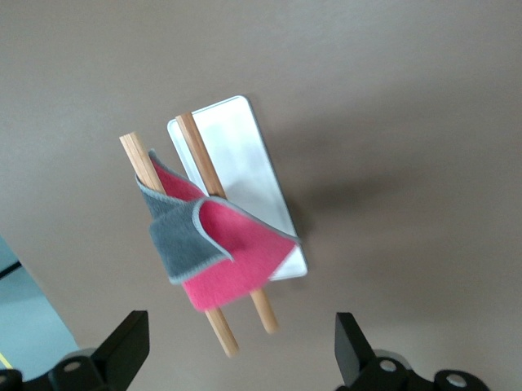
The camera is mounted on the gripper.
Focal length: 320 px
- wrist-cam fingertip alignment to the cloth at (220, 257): Left 2.8 cm and up 0.0 cm.
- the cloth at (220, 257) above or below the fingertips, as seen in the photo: Above.
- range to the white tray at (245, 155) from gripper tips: 24.5 cm.
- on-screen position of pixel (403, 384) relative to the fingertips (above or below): Below.
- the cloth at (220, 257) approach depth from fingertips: 11.7 cm.
